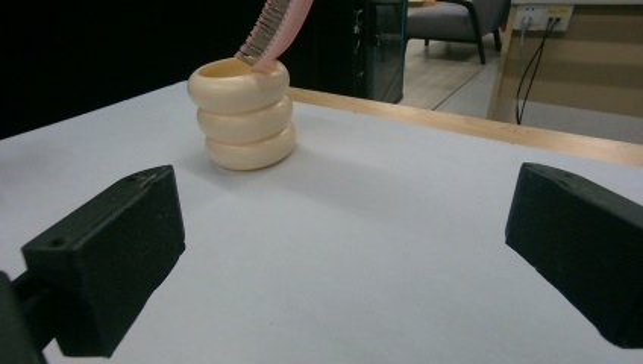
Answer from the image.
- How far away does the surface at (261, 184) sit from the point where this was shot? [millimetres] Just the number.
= 330
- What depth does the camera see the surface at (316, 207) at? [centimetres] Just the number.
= 29.4
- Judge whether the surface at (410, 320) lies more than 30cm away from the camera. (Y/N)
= N
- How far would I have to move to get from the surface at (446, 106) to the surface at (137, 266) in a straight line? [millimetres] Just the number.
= 2449
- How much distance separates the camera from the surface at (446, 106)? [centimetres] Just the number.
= 228.0
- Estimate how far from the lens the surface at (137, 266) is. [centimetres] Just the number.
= 7.1
